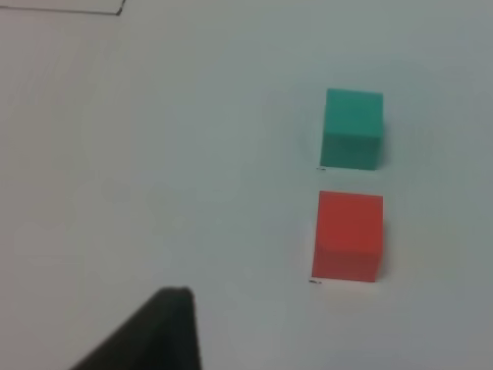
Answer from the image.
Input: What does the red block seen at (349,217) measure across?
[A] 40 millimeters [B] 81 millimeters
Output: A
Input: Tell me the width of the teal cube seen at (351,144) in the real world.
[A] 39 millimeters [B] 20 millimeters
Output: A
Input: Along whichever side is longest, how long is the teal cube seen at (351,144)?
[A] 89 millimeters [B] 55 millimeters
Output: B
Input: How far into the scene is the red block seen at (349,217), counting from the camera?
[A] 531 millimeters [B] 373 millimeters
Output: B
Input: What's the distance to the teal cube seen at (351,144) from the camera position?
[A] 420 millimeters [B] 127 millimeters [C] 231 millimeters [D] 766 millimeters
Output: A
